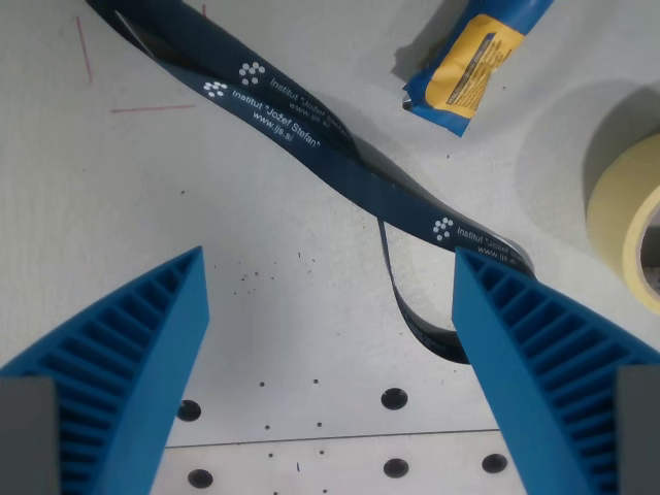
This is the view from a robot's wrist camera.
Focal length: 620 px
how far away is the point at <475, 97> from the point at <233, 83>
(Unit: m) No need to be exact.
Somewhere around 0.12m.

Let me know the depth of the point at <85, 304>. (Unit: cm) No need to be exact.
The depth is 39cm.

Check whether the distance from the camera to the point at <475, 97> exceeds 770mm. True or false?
False.

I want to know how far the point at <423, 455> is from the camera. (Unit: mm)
Roughly 444mm.

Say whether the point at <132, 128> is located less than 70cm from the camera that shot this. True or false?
True.

